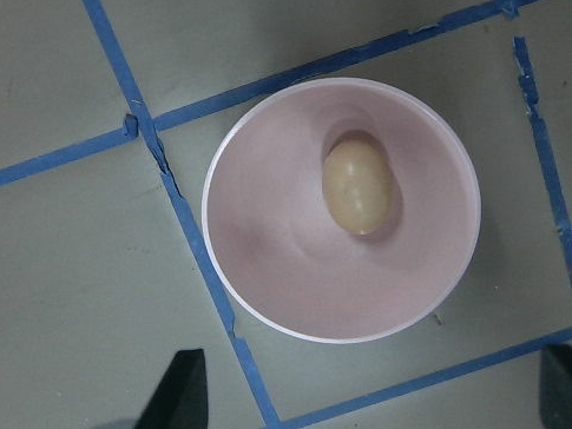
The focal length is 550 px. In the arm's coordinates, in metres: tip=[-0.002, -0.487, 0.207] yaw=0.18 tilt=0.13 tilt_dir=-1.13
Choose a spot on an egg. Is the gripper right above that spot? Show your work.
Egg: at (359, 178)
Spot straight below the gripper: (337, 198)
Error right in the picture ~ 0.012 m
Error up in the picture ~ 0.012 m
Picture right, in the arm's axes = (cos(yaw), sin(yaw)) = (cos(0.18), sin(0.18)) = (0.984, 0.179)
Picture up, in the arm's axes = (-sin(yaw), cos(yaw)) = (-0.179, 0.984)
Move = error right * picture right + error up * picture up = 0.012 * (0.984, 0.179) + 0.012 * (-0.179, 0.984) = (0.010, 0.014) m
Goal = tip + move = (-0.002, -0.487) + (0.010, 0.014) = (0.008, -0.473) m
Distance to move = sqrt(0.010**2 + 0.014**2) = 0.017 m
Lined up (within 0.02 m)? 0.017 < 0.02, so yes
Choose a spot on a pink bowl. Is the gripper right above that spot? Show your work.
Pink bowl: at (324, 284)
Spot straight below the gripper: (337, 198)
Error right in the picture ~ -0.009 m
Error up in the picture ~ -0.058 m
Picture right, in the arm's axes = (cos(yaw), sin(yaw)) = (cos(0.18), sin(0.18)) = (0.984, 0.179)
Picture up, in the arm's axes = (-sin(yaw), cos(yaw)) = (-0.179, 0.984)
Move = error right * picture right + error up * picture up = -0.009 * (0.984, 0.179) + (-0.058) * (-0.179, 0.984) = (0.002, -0.059) m
Goal = tip + move = (-0.002, -0.487) + (0.002, -0.059) = (0.000, -0.546) m
Distance to move = sqrt(0.002**2 + (-0.059)**2) = 0.059 m
Lined up (within 0.02 m)? 0.059 >= 0.02, so no
